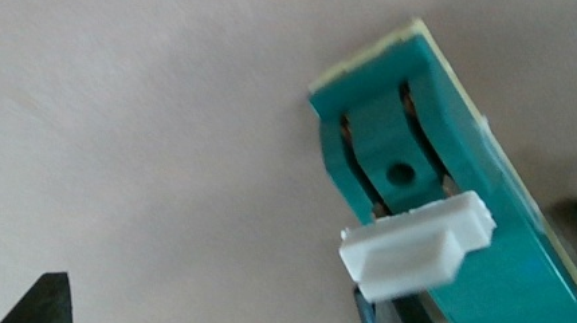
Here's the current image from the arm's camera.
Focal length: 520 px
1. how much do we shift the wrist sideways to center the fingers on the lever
2.1 inches to the right.
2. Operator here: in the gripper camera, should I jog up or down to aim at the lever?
Up.
